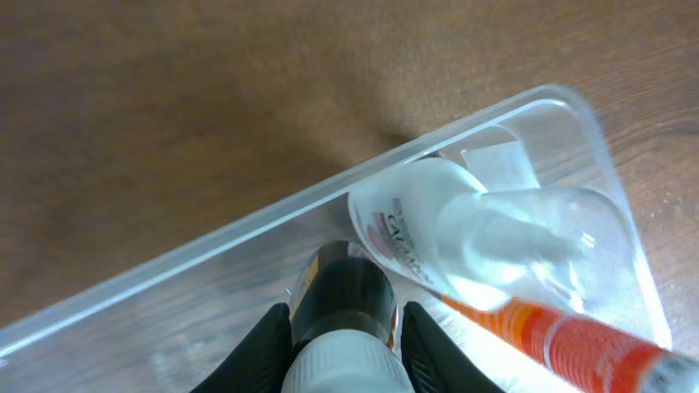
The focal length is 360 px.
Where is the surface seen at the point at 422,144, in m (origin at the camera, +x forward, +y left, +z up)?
(0.229, -0.046, 0.034)

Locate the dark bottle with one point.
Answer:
(344, 292)

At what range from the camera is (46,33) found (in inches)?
7.10

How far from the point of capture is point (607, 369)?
12.7cm

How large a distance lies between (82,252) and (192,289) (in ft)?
0.194

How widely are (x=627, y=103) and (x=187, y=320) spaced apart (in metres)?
0.342

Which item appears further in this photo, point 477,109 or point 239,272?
point 477,109

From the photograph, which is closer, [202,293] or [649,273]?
[202,293]

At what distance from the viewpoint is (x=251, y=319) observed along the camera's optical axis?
8.10 inches

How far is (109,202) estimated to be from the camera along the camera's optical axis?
188 millimetres

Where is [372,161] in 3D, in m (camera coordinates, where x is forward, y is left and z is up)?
(0.222, -0.014, 0.023)

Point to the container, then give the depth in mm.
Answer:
[218,235], 201 mm

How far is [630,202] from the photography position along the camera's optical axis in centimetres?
27.1

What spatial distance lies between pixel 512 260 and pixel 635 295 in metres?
0.254

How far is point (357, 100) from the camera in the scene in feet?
0.718

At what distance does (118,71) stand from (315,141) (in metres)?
0.111

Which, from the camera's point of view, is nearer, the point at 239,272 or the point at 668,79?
the point at 239,272

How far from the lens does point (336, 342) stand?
74mm

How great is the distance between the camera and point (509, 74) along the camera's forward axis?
0.800 feet
